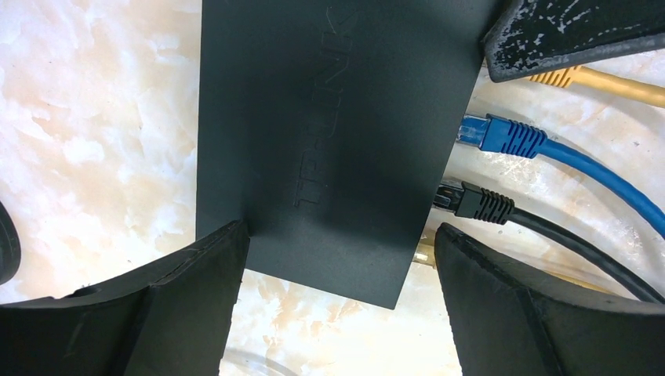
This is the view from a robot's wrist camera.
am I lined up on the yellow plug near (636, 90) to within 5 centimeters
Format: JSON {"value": false}
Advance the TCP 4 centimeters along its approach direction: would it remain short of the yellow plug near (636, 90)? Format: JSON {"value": false}
